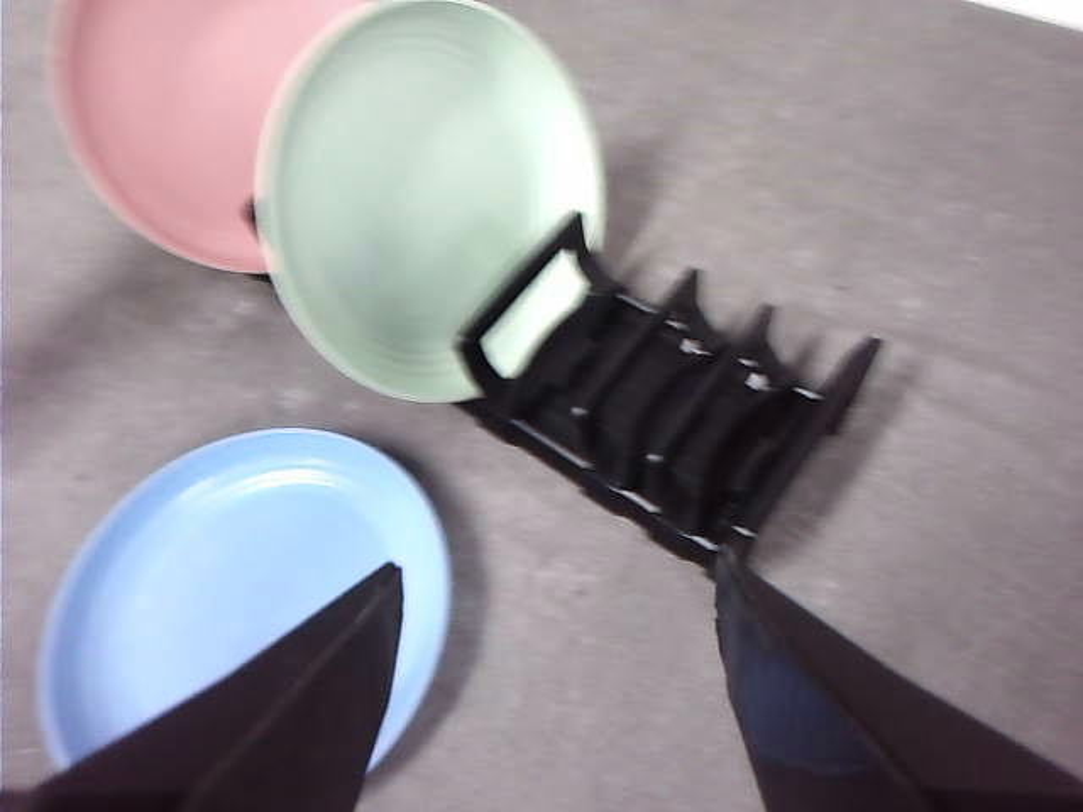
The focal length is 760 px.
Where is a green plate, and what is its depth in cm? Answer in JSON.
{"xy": [430, 144], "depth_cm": 40.4}
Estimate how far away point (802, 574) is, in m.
0.382
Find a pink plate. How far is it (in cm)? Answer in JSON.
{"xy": [163, 83], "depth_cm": 44.0}
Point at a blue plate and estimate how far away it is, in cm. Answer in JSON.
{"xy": [264, 523], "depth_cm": 41.0}
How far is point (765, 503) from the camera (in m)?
0.332
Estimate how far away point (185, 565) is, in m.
0.401
